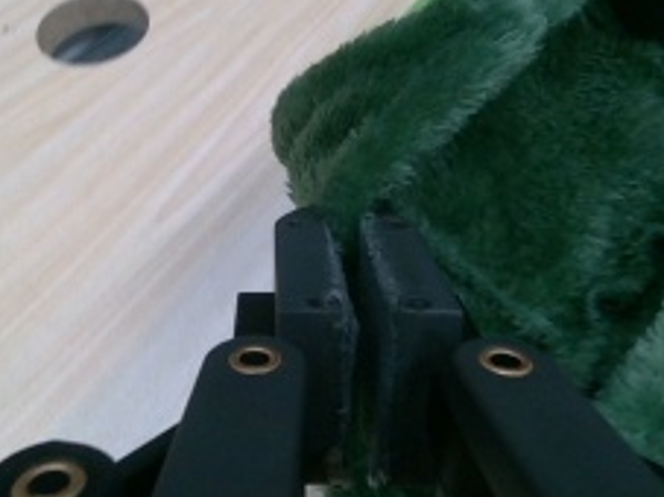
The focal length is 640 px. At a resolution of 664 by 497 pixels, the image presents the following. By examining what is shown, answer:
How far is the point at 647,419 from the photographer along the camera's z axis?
99 millimetres

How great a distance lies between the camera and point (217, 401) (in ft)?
0.212

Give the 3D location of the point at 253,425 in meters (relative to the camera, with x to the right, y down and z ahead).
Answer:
(-0.008, 0.017, 0.062)

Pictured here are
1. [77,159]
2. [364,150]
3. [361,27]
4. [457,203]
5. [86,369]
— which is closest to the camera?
[364,150]

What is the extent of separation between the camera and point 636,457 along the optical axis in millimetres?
60

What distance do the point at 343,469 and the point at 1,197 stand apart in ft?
0.626

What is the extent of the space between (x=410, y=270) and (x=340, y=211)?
2.3 cm

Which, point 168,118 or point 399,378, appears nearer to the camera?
point 399,378

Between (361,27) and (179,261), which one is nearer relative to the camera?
(179,261)

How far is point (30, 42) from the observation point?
0.264 meters

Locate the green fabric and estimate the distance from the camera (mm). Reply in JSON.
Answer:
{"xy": [604, 203], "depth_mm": 155}

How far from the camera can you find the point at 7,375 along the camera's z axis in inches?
7.37

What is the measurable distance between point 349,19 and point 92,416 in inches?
7.66

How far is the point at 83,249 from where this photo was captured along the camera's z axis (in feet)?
0.693

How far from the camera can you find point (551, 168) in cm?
15.4

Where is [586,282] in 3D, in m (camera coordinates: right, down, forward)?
(0.059, 0.008, 0.154)

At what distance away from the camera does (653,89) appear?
15.0 centimetres

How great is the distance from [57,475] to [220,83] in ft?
0.710
